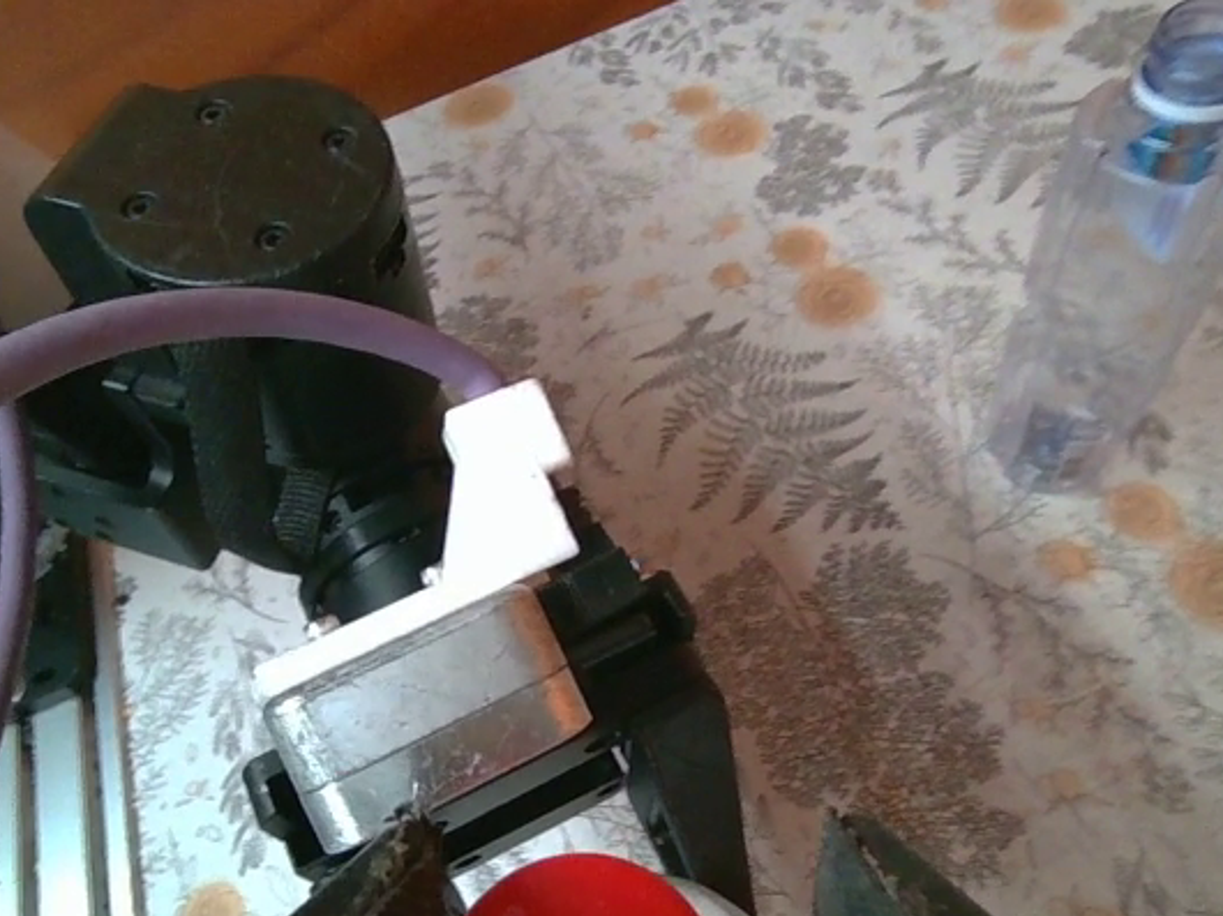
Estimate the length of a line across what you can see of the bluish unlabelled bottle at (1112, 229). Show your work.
Real size ≈ 5.7 cm
Edge pixels: (1049, 198), (1215, 279)
Apparent size = √((1215 - 1049)² + (279 - 198)²) = 185 px
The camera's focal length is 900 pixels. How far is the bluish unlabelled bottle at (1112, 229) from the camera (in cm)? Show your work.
Depth = focal length × real size / apparent size = 900 × 5.7 / 185 = 27.7 cm
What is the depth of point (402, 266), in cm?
17.9
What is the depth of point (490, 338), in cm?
47.7
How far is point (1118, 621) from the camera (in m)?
0.343
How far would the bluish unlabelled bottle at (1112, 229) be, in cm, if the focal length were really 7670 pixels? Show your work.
Depth = focal length × real size / apparent size = 7670 × 5.7 / 185 = 236.3 cm
